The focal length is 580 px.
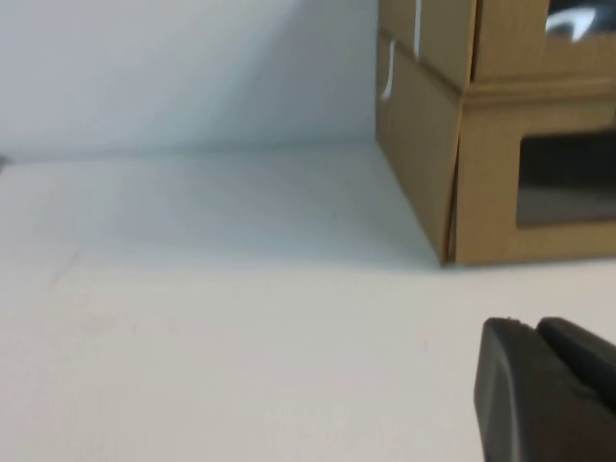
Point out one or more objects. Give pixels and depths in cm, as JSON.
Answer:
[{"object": "plain pale wall", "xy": [174, 67], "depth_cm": 54.2}]

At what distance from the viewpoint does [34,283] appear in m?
0.37

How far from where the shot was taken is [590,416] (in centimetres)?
7.9

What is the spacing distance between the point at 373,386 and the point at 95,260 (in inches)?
8.44

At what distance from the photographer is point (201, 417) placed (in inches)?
10.32

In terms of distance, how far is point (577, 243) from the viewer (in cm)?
37.1

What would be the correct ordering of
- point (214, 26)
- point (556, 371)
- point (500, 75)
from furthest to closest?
point (214, 26) → point (500, 75) → point (556, 371)

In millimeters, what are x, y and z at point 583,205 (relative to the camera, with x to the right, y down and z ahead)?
(172, -20, 358)

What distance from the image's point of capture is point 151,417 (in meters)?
0.26

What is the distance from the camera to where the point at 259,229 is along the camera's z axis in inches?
16.84

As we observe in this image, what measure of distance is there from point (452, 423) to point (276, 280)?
0.15m

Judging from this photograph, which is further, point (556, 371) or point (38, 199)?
point (38, 199)

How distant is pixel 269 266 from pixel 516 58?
189 mm

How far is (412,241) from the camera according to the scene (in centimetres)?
40.4

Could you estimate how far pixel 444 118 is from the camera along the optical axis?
35.1cm

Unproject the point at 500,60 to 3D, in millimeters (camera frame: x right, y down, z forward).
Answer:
(106, -95, 312)

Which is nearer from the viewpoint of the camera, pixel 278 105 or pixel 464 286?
pixel 464 286

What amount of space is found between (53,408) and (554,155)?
29.8 cm
